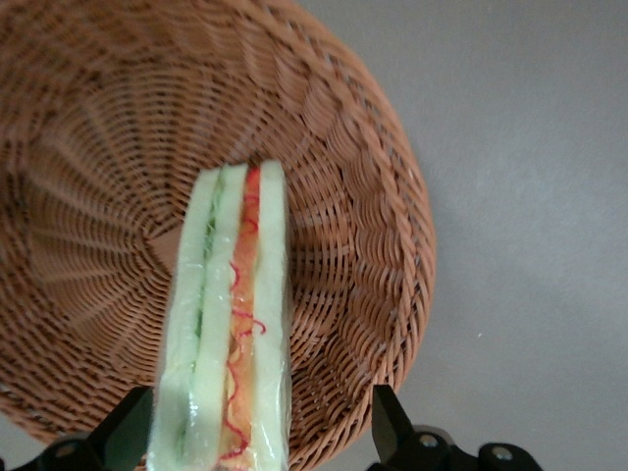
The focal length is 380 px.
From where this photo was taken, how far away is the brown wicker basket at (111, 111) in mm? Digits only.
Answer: 216
